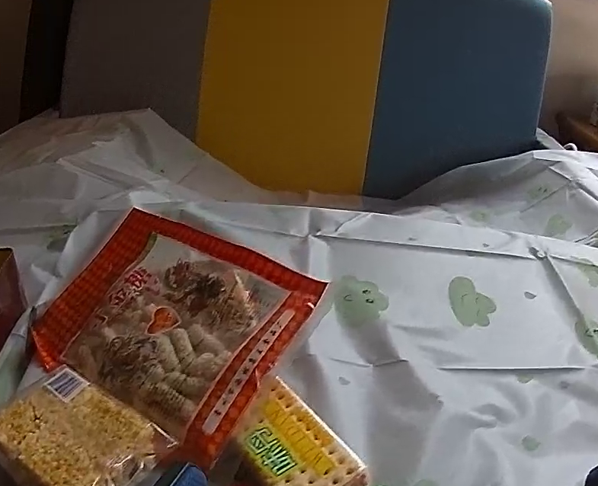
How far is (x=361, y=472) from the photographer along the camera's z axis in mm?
219

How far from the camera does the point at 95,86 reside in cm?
98.5

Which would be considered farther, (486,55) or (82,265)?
(486,55)

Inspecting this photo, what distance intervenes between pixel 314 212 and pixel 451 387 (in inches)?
10.32

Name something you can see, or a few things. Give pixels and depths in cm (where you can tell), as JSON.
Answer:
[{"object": "big orange bag", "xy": [184, 321], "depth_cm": 29.5}, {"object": "tablecloth", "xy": [519, 329], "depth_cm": 35.4}, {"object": "yellow cracker pack", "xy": [299, 451], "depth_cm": 23.1}, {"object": "clear rice-crisp pack", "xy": [62, 451]}]

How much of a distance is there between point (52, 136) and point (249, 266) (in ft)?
2.285

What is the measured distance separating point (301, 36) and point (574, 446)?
906 millimetres

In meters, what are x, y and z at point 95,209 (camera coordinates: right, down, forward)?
(-0.233, -0.046, 0.498)

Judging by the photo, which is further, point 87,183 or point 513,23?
point 513,23

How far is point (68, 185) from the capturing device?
58.0 cm

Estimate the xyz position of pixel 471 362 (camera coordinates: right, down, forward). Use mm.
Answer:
(127, 87, 320)

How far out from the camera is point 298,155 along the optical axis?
99.8cm

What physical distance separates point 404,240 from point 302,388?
0.748 feet

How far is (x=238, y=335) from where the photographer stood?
0.275m

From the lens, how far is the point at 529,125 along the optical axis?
93.6 cm

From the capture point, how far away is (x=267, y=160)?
100.6cm

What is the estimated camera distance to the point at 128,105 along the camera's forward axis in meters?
0.991

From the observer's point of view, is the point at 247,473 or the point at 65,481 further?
the point at 247,473
